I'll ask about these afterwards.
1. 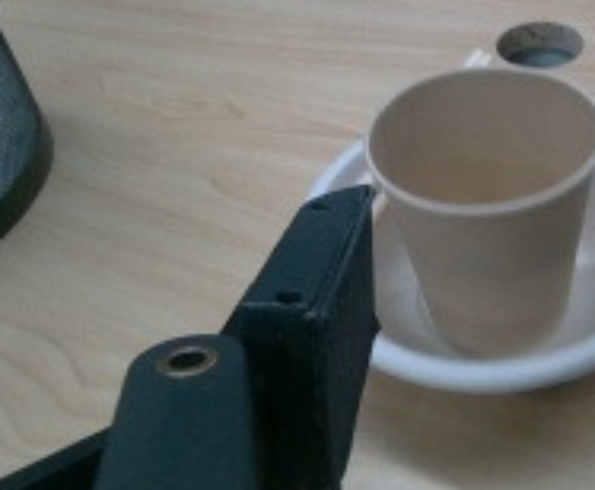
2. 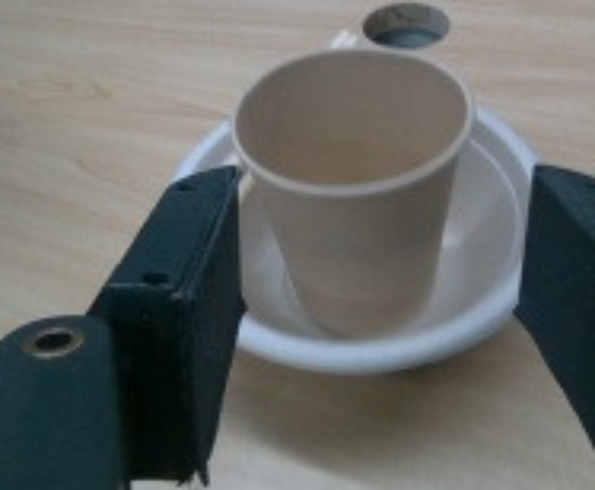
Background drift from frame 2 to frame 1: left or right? right
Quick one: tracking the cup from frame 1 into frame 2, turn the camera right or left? left
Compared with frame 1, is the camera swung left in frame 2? no
